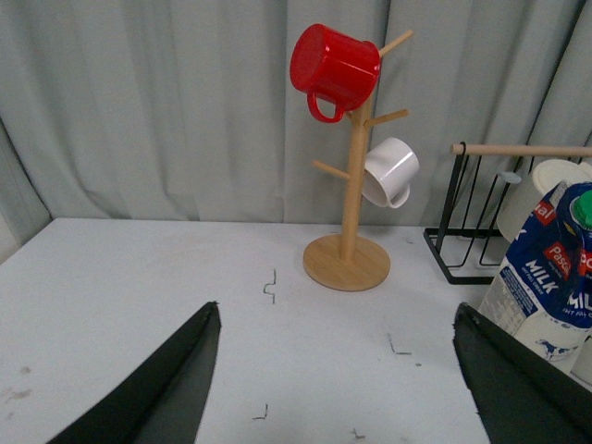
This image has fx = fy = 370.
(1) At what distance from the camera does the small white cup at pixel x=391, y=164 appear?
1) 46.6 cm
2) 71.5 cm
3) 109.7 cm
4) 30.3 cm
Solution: 1
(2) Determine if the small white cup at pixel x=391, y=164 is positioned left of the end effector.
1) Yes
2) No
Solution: 2
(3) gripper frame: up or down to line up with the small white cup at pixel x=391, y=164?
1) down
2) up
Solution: 1
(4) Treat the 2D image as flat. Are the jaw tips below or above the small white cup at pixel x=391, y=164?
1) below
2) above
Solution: 1
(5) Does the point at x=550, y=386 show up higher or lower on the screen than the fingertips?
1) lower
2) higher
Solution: 1
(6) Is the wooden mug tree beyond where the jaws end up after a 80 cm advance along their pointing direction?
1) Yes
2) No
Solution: 2
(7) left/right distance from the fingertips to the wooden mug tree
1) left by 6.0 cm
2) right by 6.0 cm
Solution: 2
